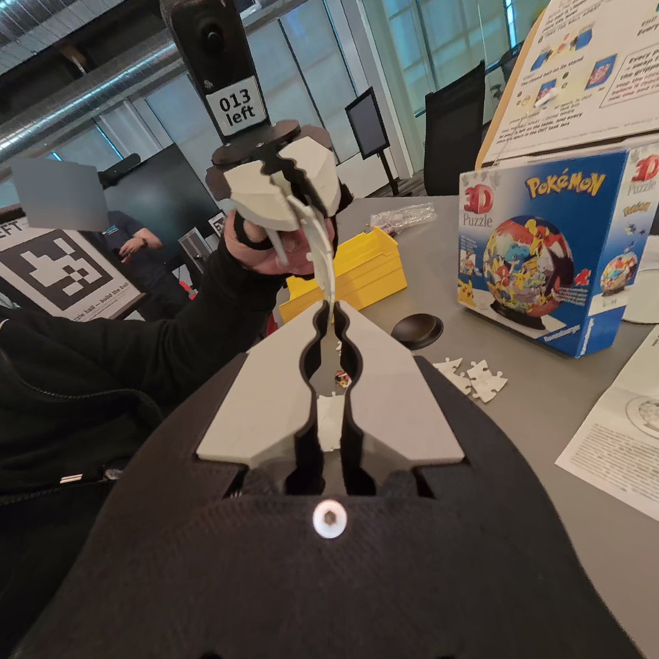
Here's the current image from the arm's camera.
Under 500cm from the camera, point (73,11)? yes
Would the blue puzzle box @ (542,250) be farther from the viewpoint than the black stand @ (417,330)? no
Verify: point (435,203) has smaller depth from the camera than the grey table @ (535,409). no
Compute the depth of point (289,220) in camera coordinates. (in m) Approximately 0.142m.
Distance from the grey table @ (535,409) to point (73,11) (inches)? roughly 152.2in
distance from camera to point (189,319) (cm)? Somewhere near 37.4cm.
